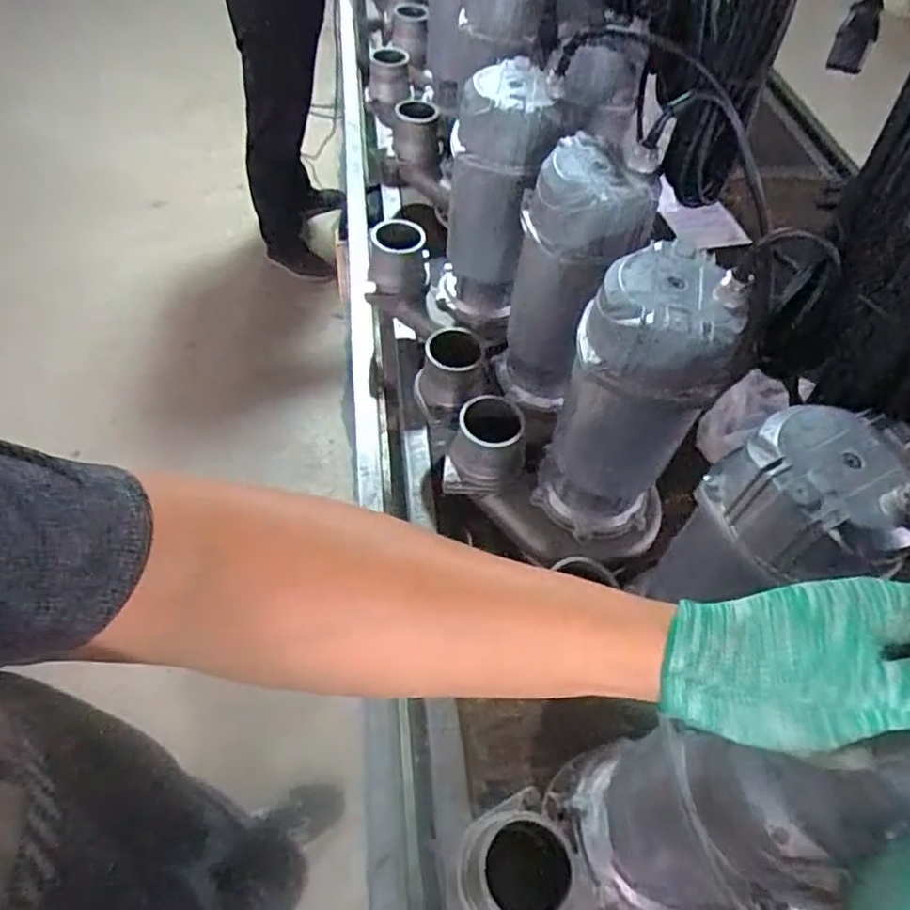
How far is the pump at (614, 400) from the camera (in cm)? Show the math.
Edges: (741, 282), (507, 538)
Real span ~ 34.3 cm
Span in the image = sqrt((741 - 507)**2 + (538 - 282)**2) = 347 px
Focal length ~ 650 px
Depth = focal length * real span / span in the image = 650 * 34.3 / 347 = 64.3 cm
